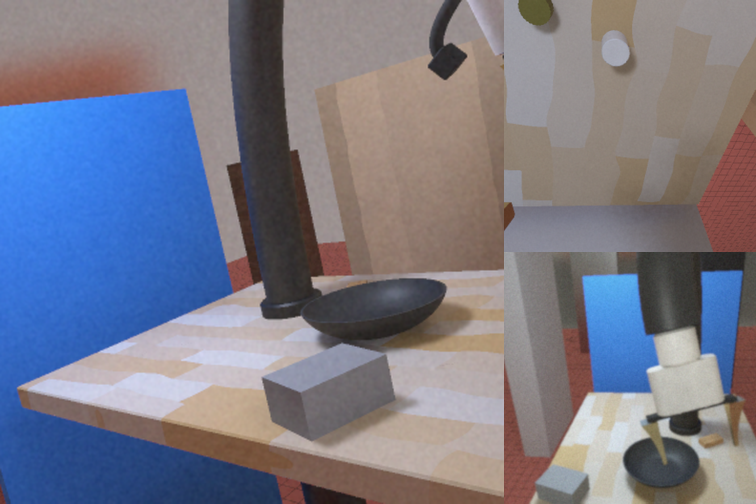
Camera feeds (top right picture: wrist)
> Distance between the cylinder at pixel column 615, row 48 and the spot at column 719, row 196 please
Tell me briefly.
I'd say 175.7 cm.
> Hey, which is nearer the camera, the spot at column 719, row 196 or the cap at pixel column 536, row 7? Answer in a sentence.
The nearer one is the cap at pixel column 536, row 7.
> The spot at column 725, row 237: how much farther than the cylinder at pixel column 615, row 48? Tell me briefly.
About 189.2 cm.
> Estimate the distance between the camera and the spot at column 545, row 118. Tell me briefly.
Roughly 30.7 cm.
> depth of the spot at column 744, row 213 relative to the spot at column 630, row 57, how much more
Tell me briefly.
The spot at column 744, row 213 is farther by 165.0 cm.
